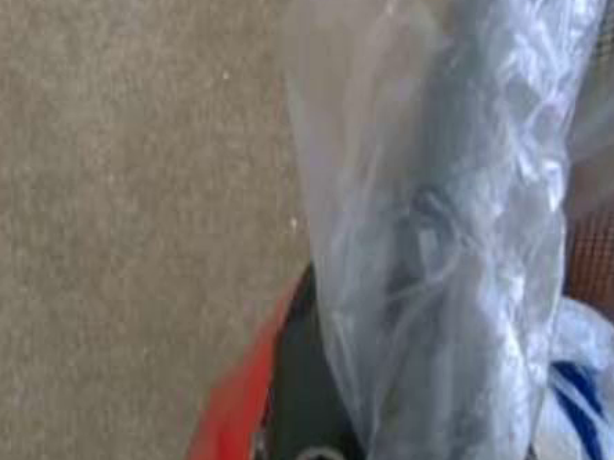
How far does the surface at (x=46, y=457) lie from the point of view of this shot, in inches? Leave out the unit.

17.9

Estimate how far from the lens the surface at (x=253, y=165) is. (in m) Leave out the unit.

0.578

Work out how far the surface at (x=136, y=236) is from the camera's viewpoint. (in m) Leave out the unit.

0.525

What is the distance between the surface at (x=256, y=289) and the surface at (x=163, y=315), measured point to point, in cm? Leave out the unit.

7.7

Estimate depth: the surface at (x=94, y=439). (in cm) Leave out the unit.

47.0

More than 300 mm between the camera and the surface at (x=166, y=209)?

Yes

